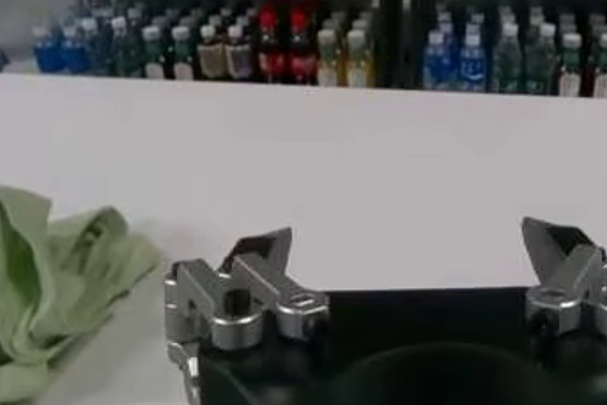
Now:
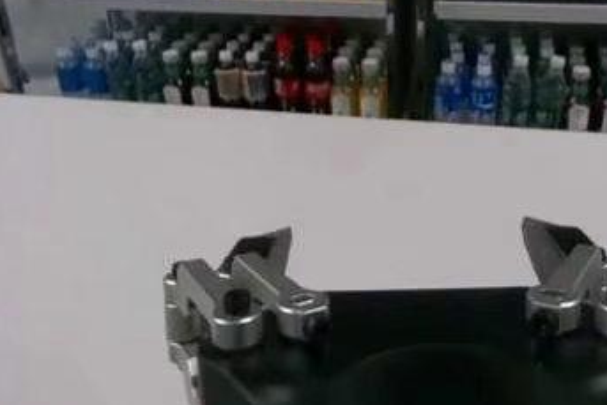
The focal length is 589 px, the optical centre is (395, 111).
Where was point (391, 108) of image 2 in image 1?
[379, 81]
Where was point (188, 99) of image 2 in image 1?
[170, 76]
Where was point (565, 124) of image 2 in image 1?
[556, 93]
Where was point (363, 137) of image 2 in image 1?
[350, 110]
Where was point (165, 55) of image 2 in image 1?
[146, 32]
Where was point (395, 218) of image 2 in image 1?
[377, 190]
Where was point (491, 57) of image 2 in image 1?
[479, 27]
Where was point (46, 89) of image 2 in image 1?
[25, 70]
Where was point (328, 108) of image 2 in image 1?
[314, 82]
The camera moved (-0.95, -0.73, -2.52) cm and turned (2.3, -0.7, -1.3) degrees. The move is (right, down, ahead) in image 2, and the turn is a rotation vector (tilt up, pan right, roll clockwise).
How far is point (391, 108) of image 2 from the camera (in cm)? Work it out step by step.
Same point in image 1: (379, 81)
Lens distortion: small
Without the rotation = (379, 81) rotated by (-2.3, 0.7, 1.3) degrees = (387, 104)
Shift in x = 387 − 391 = -4 px, too small to triangulate
Estimated depth ≈ 134.7 cm
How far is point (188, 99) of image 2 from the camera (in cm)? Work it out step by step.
Same point in image 1: (170, 76)
Lens distortion: small
Without the rotation = (170, 76) rotated by (-2.3, 0.7, 1.3) degrees = (179, 95)
Shift in x = 179 − 188 = -9 px, too small to triangulate
Estimated depth ≈ 147.2 cm
